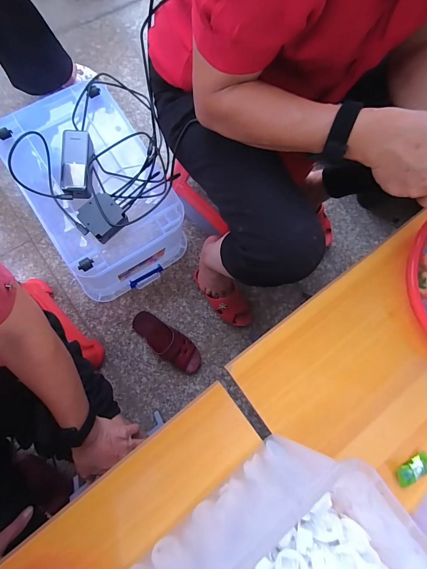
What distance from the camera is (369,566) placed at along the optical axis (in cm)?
34.9

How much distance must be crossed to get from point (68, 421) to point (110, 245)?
13.95 inches

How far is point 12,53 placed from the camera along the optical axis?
58.5cm

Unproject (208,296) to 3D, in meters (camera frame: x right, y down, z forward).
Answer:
(-0.023, 0.032, 0.836)

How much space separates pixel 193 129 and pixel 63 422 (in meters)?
0.474

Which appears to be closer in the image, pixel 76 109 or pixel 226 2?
pixel 226 2

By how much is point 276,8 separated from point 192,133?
20.6cm

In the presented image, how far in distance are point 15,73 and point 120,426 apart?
872 millimetres

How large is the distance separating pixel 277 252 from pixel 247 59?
23.2cm

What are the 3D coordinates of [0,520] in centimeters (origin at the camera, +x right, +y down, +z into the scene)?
(-33.3, 36.6, 42.3)

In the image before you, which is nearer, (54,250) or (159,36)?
(159,36)

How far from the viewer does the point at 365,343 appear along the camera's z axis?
426mm

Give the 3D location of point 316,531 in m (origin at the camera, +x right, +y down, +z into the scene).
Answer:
(0.111, 0.276, 0.348)

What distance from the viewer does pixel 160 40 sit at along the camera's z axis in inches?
17.34

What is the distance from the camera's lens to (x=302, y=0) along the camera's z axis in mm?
263

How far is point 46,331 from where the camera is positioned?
317 mm

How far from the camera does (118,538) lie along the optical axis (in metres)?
0.329

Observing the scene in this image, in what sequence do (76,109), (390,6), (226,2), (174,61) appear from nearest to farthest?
(226,2), (390,6), (174,61), (76,109)

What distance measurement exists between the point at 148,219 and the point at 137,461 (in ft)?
1.477

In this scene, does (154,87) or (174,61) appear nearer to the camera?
(174,61)

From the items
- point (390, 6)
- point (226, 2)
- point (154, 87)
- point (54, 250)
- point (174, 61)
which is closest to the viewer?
point (226, 2)

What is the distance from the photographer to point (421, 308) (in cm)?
45.3

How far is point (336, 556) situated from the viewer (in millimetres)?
348
